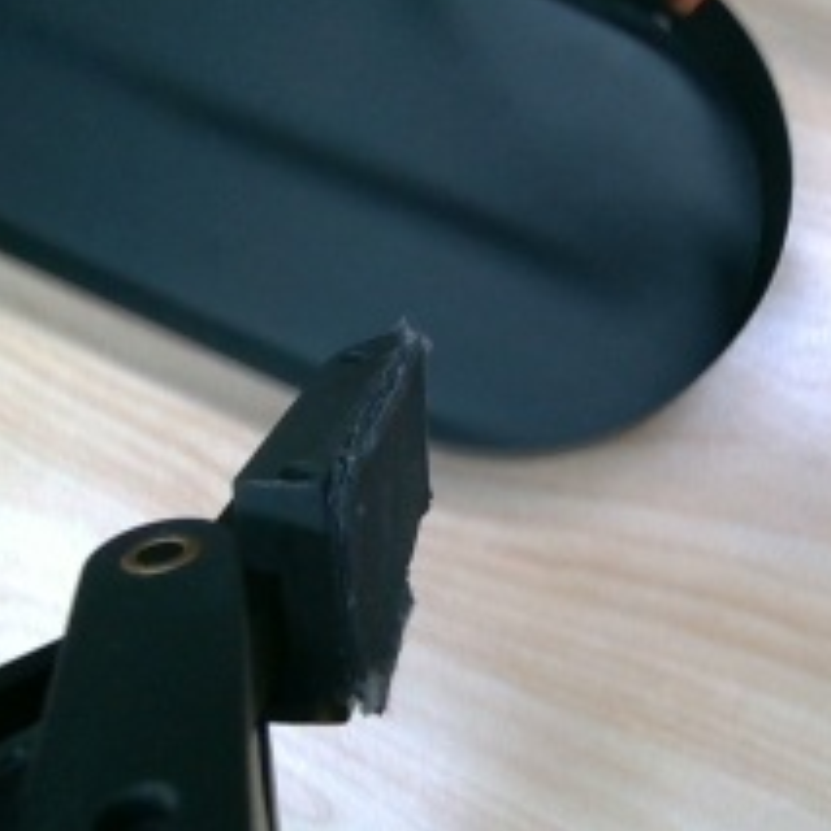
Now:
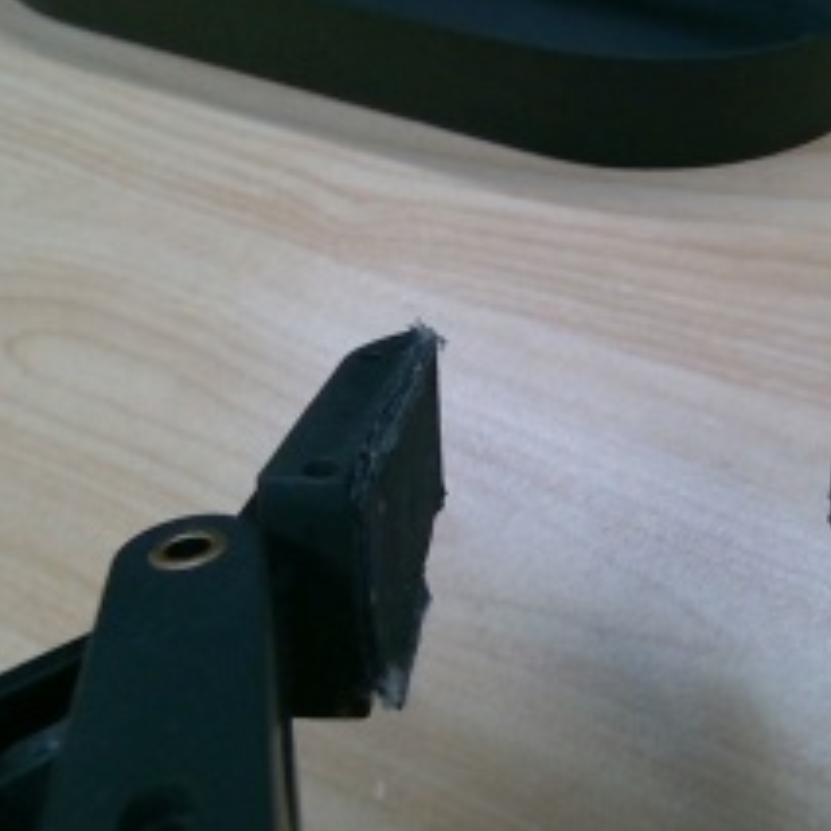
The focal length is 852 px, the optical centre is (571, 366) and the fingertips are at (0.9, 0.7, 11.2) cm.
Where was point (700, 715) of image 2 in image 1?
out of view
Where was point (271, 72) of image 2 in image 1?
[156, 312]
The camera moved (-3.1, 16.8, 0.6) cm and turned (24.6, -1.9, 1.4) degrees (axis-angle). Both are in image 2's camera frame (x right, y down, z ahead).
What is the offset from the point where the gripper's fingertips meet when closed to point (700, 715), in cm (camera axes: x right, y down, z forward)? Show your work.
Match in image 1: out of view, so can't triangulate
Depth ≈ 12.7 cm
Right of the camera = (x − centre x) × depth / focal length = (700 − 571) × 12.7 / 852 = 1.9 cm
Down from the camera = (y − centre y) × depth / focal length = (715 − 366) × 12.7 / 852 = 5.2 cm
From the fingertips = (right, down, depth) − fingertips = (1.9, 5.2, 12.7) − (0.9, 0.7, 11.2) = (1.0, 4.5, 1.5) cm
If I closed now, would that point be between the fingertips? no
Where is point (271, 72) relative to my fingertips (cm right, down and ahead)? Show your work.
Match in image 1: (156, 312)
Lens distortion: small
Without the rotation = (156, 312) rotated by (-24.6, 1.9, -1.4) degrees = (166, 701)
Disparity in y = 701 − 72 = 629 px
Pixels from centre = 701 − 366 = 335 px
Depth = (focal length × move down − pixels from centre × move ahead) / disparity = (852 × 16.8 − 335 × 0.6) / 629 = (14313.6 − 201) / 629 = 14112.6 / 629 = 22.4 cm
Right of the camera = (x − centre x) × depth / focal length = (271 − 571) × 22.4 / 852 = -7.9 cm
Down from the camera = (y − centre y) × depth / focal length = (72 − 366) × 22.4 / 852 = -7.7 cm
From the fingertips = (right, down, depth) − fingertips = (-7.9, -7.7, 22.4) − (0.9, 0.7, 11.2) = (-8.8, -8.4, 11.2) cm
If I closed now, would that point be between the fingertips? no
